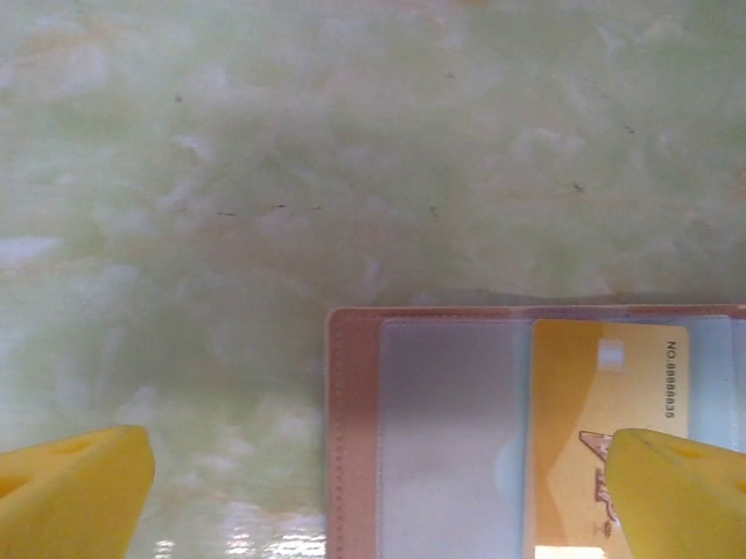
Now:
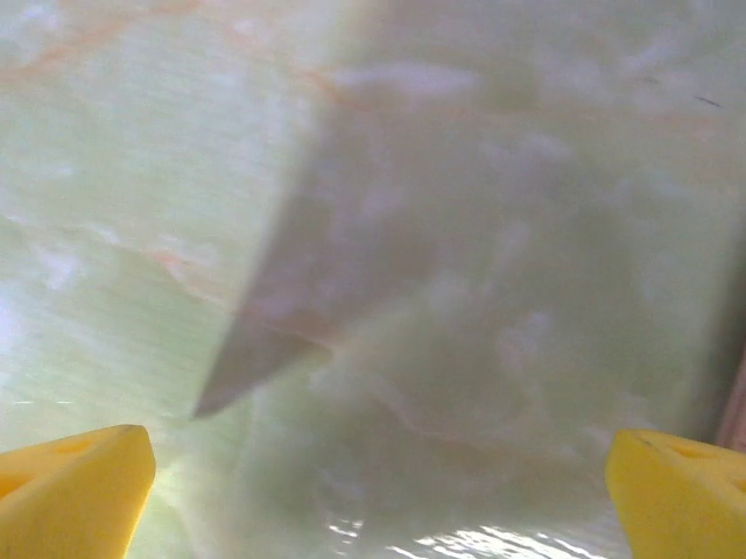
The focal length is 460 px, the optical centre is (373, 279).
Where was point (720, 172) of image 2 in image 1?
[248, 258]
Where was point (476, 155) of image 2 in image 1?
[70, 292]
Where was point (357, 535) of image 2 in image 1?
out of view
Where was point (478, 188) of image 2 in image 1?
[78, 314]
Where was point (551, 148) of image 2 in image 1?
[124, 273]
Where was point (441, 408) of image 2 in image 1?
hidden
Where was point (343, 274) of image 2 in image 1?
out of view
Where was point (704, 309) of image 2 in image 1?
[262, 353]
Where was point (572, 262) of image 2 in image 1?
[159, 346]
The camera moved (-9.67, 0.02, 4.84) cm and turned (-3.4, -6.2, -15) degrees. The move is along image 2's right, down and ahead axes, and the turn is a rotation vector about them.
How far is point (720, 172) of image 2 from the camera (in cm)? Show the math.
Same point in image 1: (248, 258)
Lens distortion: small
Corrected for the turn = (248, 258) rotated by (3.4, 6.2, 15) degrees = (312, 207)
Shift in x = 312 − 720 = -408 px
Pixels from centre = 312 − 373 = -61 px
Depth = (focal length × move right − pixels from centre × move ahead) ÷ shift = (460 × (-9.67) − (-61) × 4.84) ÷ (-408) = (-4448.2 − (-295.24)) ÷ (-408) = -4152.96 ÷ (-408) = 10.2 cm
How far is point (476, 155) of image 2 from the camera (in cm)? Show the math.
Same point in image 1: (70, 292)
Lens distortion: small
Corrected for the turn = (70, 292) rotated by (3.4, 6.2, 15) degrees = (145, 197)
Shift in x = 145 − 476 = -331 px
Pixels from centre = 145 − 373 = -228 px
Depth = (focal length × move right − pixels from centre × move ahead) ÷ shift = (460 × (-9.67) − (-228) × 4.84) ÷ (-331) = (-4448.2 − (-1103.52)) ÷ (-331) = -3344.68 ÷ (-331) = 10.1 cm
